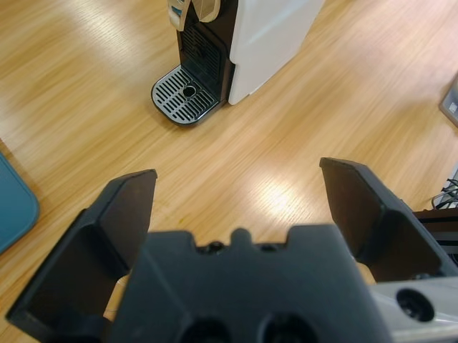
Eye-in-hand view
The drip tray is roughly 9 cm across.
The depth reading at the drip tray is 31 cm.
